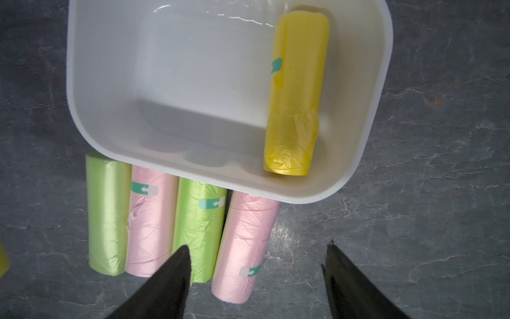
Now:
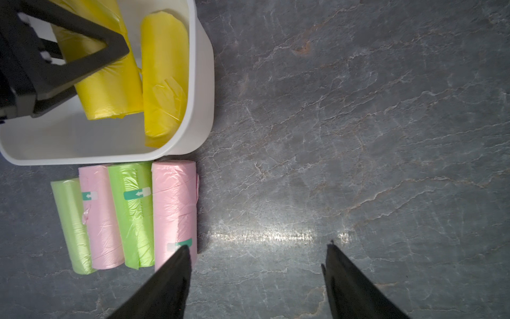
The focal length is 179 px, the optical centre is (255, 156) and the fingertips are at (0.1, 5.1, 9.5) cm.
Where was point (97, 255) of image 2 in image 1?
[136, 260]
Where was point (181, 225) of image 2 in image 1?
[257, 250]
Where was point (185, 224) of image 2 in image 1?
[260, 250]
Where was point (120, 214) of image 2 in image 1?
[183, 222]
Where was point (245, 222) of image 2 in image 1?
[313, 252]
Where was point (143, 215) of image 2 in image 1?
[212, 227]
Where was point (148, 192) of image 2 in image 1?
[223, 203]
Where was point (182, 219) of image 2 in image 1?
[262, 244]
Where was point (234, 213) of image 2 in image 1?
[303, 241]
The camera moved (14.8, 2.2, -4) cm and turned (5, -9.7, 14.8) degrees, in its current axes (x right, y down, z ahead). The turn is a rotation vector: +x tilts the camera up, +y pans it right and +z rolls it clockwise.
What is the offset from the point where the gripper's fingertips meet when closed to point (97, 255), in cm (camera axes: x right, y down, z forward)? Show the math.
In image 1: (136, 260)
Lens distortion: small
With the camera's turn undone = (136, 260) rotated by (-5, 9.7, -14.8) degrees = (200, 296)
Parallax in x = 200 − 97 = 103 px
Pixels from centre = 200 − 255 = -55 px
Depth = (focal length × move right − pixels from centre × move ahead) ÷ parallax = (179 × 14.8 − (-55) × (-4)) ÷ 103 = (2649.2 − 220) ÷ 103 = 2429.2 ÷ 103 = 23.6 cm
Right of the camera ≈ -20.9 cm
Down from the camera ≈ 12.3 cm
From the fingertips = (right, down, depth) − fingertips = (-20.9, 12.3, 23.6) − (0.1, 5.1, 9.5) = (-21.0, 7.2, 14.1) cm
Would the fingertips close on that exact spot? no
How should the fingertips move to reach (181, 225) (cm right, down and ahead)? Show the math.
In image 1: (257, 250)
Lens distortion: small
With the camera's turn undone = (257, 250) rotated by (-5, 9.7, -14.8) degrees = (317, 266)
Parallax in x = 317 − 181 = 136 px
Pixels from centre = 317 − 255 = 62 px
Depth = (focal length × move right − pixels from centre × move ahead) ÷ parallax = (179 × 14.8 − 62 × (-4)) ÷ 136 = (2649.2 − (-248)) ÷ 136 = 2897.2 ÷ 136 = 21.3 cm
Right of the camera ≈ -8.7 cm
Down from the camera ≈ 7.7 cm
From the fingertips = (right, down, depth) − fingertips = (-8.7, 7.7, 21.3) − (0.1, 5.1, 9.5) = (-8.8, 2.6, 11.8) cm
Would the fingertips close on that exact spot? no
